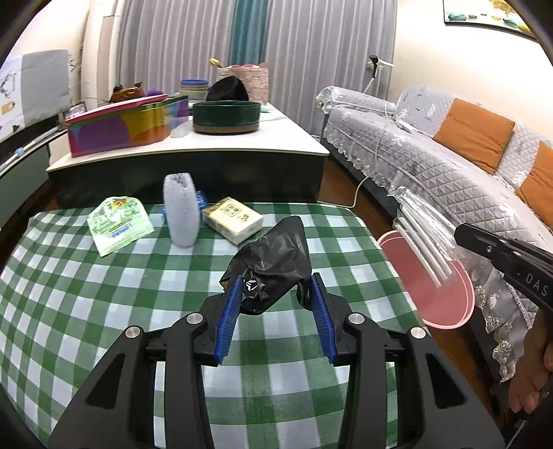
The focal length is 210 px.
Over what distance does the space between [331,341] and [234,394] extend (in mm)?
132

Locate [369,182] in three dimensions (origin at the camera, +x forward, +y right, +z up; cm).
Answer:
(104.8, 49.6, 22.8)

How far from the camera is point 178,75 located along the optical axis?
155.2cm

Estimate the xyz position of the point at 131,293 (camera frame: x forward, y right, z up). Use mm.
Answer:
(196, -168, -79)

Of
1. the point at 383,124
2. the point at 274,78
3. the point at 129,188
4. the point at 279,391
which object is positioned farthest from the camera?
the point at 274,78

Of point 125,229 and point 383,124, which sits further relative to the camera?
point 383,124

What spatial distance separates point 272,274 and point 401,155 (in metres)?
0.908

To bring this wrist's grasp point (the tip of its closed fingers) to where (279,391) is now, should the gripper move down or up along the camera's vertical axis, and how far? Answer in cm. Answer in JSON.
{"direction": "down", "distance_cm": 10.7}

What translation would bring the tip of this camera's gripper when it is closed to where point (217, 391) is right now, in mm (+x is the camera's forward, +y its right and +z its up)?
(4, -50, -106)

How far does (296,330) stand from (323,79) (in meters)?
2.316

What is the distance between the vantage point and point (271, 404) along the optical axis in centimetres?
13.1

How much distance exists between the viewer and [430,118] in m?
1.153

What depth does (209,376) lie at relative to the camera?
0.145m

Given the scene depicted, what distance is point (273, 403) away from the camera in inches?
5.18

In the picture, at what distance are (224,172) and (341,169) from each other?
1264 millimetres

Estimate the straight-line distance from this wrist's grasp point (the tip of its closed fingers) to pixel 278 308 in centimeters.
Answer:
9.7

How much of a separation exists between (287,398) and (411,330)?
135mm

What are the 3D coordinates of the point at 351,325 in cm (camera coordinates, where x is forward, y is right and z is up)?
(7.1, 2.9, -3.8)

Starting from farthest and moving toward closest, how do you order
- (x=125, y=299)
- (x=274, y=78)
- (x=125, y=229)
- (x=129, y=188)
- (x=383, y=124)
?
(x=274, y=78) → (x=383, y=124) → (x=129, y=188) → (x=125, y=229) → (x=125, y=299)

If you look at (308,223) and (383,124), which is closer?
(308,223)

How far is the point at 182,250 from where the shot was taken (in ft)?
0.861

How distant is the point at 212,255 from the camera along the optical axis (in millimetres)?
263

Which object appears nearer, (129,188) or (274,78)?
(129,188)

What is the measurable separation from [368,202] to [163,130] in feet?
3.399

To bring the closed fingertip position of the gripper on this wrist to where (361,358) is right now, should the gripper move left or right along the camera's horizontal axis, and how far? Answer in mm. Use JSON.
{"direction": "right", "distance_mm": 28}

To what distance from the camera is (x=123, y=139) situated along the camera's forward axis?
0.942 feet

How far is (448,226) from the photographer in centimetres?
14.7
